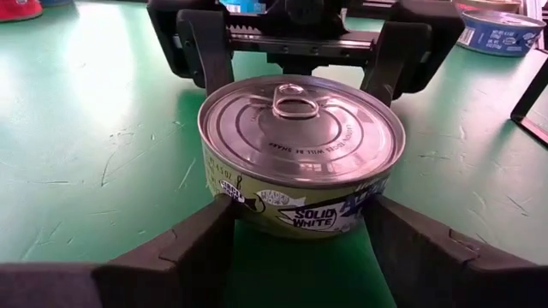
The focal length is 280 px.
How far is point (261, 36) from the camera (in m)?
0.166
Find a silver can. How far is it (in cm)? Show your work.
Pixel: (303, 137)
Edge pixels: (204, 156), (399, 156)
Span in the image = 399 - 204 = 195 px
Actual span ≈ 6.8 cm
Depth = focal length × actual span / span in the image = 280 × 6.8 / 195 = 9.8 cm
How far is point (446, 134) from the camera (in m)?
0.175
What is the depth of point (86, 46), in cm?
25.2
